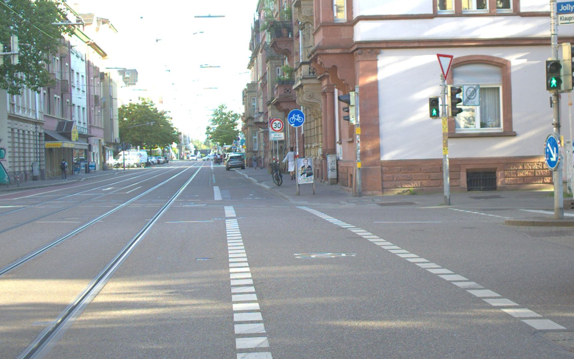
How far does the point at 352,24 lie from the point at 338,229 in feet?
58.4

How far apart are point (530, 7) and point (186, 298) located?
2726cm

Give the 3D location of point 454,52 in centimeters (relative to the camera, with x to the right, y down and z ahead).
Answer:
(536, -403, 3658)

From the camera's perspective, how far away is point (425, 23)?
120 ft

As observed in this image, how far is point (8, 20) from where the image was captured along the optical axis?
63.4 m

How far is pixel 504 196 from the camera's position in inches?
1315

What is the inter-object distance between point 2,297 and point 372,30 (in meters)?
25.3

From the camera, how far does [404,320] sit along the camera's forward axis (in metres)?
9.91

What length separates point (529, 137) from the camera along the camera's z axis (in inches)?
1448

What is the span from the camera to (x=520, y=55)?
120 ft

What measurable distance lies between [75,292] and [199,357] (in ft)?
15.7

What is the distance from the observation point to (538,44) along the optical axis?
3671 cm

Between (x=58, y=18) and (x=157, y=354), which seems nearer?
(x=157, y=354)

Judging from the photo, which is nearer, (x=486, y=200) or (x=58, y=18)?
(x=486, y=200)

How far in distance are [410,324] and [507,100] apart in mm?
28446

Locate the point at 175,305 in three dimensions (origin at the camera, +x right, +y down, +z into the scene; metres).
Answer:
(-1.10, 1.24, 11.33)

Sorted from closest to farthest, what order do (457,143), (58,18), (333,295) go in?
(333,295) → (457,143) → (58,18)

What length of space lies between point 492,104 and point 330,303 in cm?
2712

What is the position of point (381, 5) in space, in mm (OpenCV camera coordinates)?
(2994, -5488, 36415)

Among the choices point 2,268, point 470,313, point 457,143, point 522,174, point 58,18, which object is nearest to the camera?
point 470,313

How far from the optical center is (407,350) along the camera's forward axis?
28.2 feet

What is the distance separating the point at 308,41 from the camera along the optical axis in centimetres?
6790
